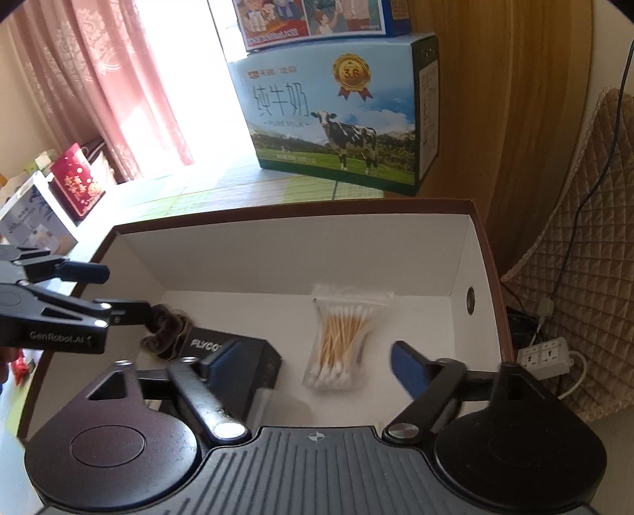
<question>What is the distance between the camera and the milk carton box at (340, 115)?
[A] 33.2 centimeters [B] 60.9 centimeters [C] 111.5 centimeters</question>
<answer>[A]</answer>
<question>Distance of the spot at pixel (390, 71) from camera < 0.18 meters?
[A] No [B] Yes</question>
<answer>[A]</answer>
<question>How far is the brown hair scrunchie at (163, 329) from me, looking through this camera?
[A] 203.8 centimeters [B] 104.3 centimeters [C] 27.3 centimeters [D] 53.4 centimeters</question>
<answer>[C]</answer>
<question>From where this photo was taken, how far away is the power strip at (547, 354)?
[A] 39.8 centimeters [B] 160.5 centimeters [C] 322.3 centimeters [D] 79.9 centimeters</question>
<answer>[A]</answer>
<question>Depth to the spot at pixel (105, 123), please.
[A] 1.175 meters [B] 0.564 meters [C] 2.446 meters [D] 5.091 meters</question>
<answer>[A]</answer>
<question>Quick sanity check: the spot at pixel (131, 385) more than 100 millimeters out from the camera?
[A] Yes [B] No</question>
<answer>[B]</answer>
